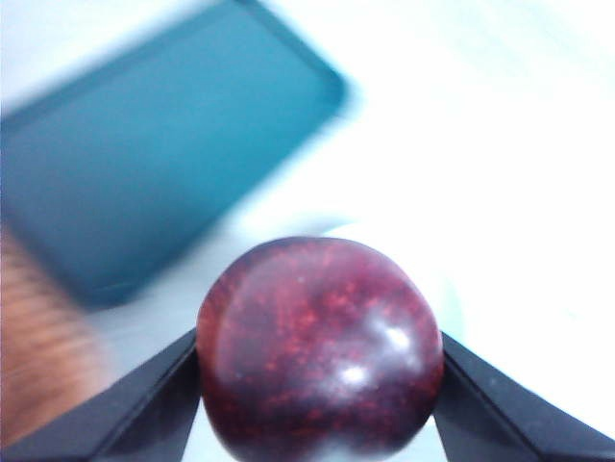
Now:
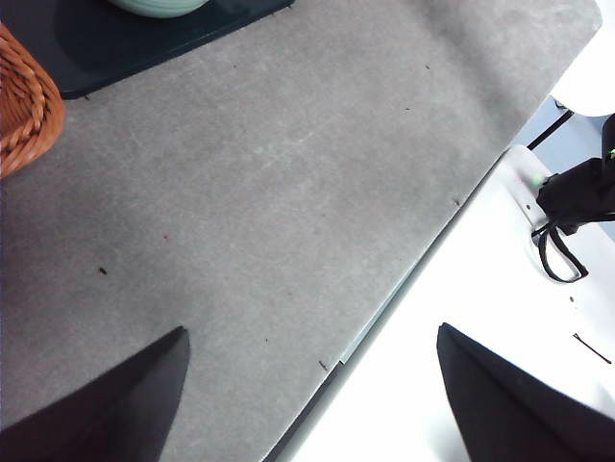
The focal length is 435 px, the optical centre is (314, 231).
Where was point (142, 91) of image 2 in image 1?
[183, 275]
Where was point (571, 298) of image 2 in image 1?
out of view
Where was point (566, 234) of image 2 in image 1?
out of view
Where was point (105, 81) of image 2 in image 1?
[143, 278]
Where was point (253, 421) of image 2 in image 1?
out of view
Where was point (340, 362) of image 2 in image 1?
out of view
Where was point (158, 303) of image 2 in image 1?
out of view
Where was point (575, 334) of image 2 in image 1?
out of view
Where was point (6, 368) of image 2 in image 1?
out of view
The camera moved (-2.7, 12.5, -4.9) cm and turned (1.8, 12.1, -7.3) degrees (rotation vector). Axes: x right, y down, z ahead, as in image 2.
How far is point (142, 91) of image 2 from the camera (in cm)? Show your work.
Match in image 1: (183, 275)
Lens distortion: small
Corrected for the turn = (183, 275) rotated by (-1.8, -12.1, 7.3) degrees = (68, 269)
Shift in y = 269 − 91 = 178 px
Pixels from centre = 269 − 231 = 38 px
Depth = (focal length × move down − pixels from centre × move ahead) ÷ shift = (435 × 12.5 − 38 × (-4.9)) ÷ 178 = (5437.5 − (-186.2)) ÷ 178 = 5623.7 ÷ 178 = 31.6 cm
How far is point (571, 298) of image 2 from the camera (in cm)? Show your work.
Match in image 1: out of view, so can't triangulate
Depth ≈ 46.1 cm
